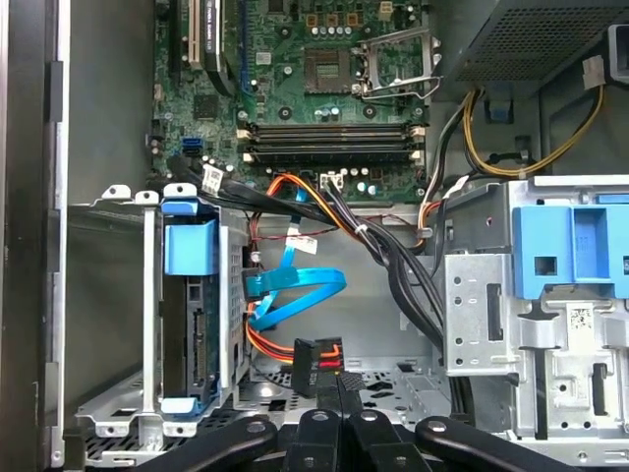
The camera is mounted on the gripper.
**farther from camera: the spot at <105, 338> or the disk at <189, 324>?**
The spot at <105, 338>

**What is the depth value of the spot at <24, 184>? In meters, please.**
0.189 meters

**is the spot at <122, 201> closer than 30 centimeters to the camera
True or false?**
True

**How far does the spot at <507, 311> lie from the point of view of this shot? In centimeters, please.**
19.4 centimeters

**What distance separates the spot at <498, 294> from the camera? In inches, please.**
7.7 inches

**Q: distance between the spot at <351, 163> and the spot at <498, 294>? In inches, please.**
7.0 inches

